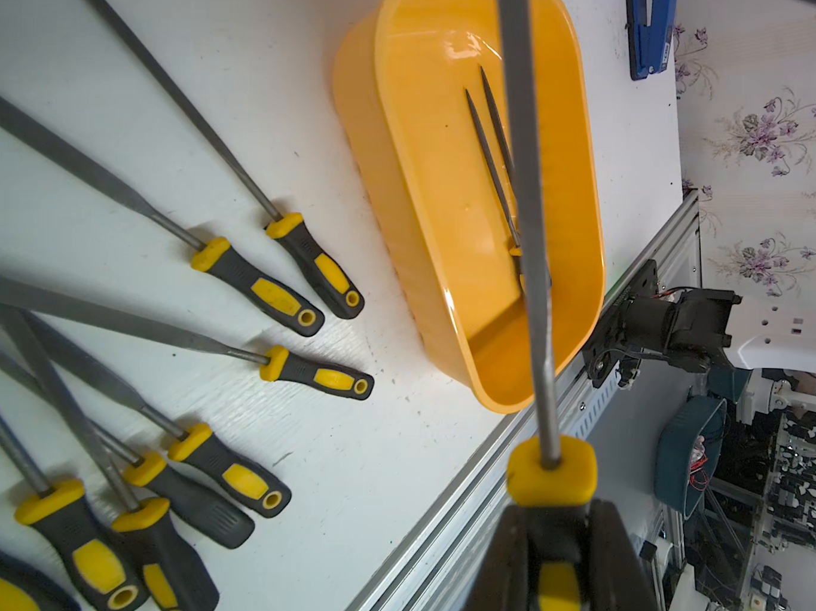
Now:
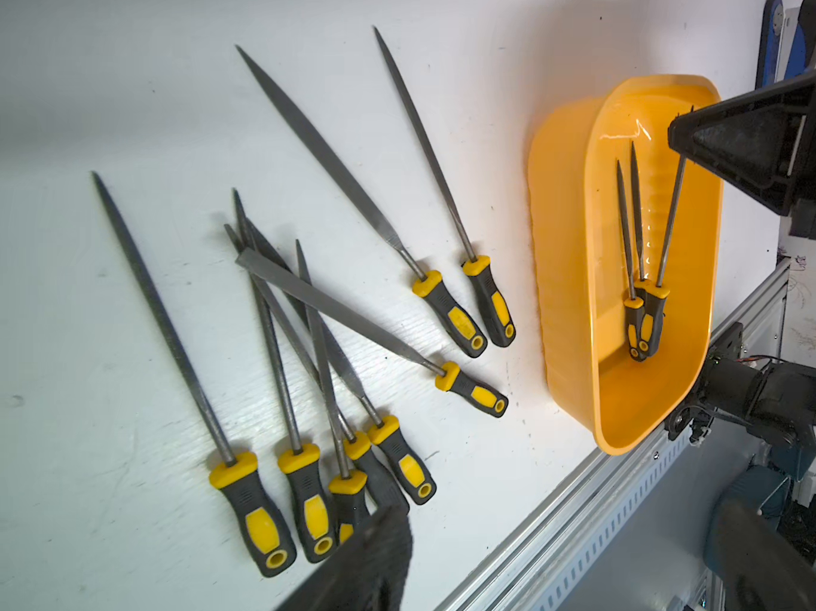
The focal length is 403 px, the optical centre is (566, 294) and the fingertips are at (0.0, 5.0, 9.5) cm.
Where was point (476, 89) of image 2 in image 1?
out of view
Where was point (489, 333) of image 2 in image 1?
[327, 305]
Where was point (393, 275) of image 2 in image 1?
[156, 250]
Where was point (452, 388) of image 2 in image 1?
[282, 376]
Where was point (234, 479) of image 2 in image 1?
out of view
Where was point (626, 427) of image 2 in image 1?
[525, 382]
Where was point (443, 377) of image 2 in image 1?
[266, 366]
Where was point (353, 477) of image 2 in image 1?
[145, 507]
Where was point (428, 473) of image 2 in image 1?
[274, 480]
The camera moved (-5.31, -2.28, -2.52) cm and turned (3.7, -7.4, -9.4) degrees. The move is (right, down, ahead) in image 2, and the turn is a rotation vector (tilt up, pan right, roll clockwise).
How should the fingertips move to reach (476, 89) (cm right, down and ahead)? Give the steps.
Match in image 1: out of view, so can't triangulate
Estimated depth: about 22.8 cm
Right of the camera: about -5.1 cm
Down from the camera: about -10.9 cm
From the fingertips = (right, down, depth) - fingertips = (-5.1, -10.9, 22.8) - (0.0, 5.0, 9.5) = (-5.1, -15.9, 13.3) cm
Between the fingers? no
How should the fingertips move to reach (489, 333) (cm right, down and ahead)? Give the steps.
Match in image 1: (327, 305)
Lens distortion: small
With the camera's turn undone = (327, 305) rotated by (-3.7, 7.4, 9.4) degrees = (392, 297)
Parallax in x = 392 - 489 = -97 px
Pixels from centre = 392 - 566 = -174 px
Depth = (focal length * move right - pixels from centre * move ahead) / parallax = (403 * (-5.31) - (-174) * (-2.52)) / (-97) = (-2139.93 - 438.48) / (-97) = -2578.41 / (-97) = 26.6 cm
Right of the camera: about -5.1 cm
Down from the camera: about 2.4 cm
From the fingertips = (right, down, depth) - fingertips = (-5.1, 2.4, 26.6) - (0.0, 5.0, 9.5) = (-5.1, -2.6, 17.1) cm
Between the fingers? no
